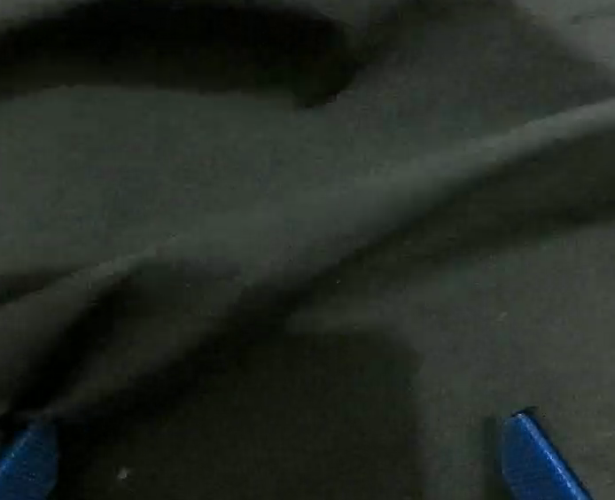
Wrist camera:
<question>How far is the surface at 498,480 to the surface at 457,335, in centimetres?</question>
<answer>3.6 cm</answer>
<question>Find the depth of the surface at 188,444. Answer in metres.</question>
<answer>0.110 m</answer>
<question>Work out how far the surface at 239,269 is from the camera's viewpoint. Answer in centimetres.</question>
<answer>10.7 cm</answer>
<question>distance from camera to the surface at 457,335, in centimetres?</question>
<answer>12.7 cm</answer>
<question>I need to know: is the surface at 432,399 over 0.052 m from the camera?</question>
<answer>yes</answer>
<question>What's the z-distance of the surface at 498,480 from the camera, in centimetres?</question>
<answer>11.4 cm</answer>
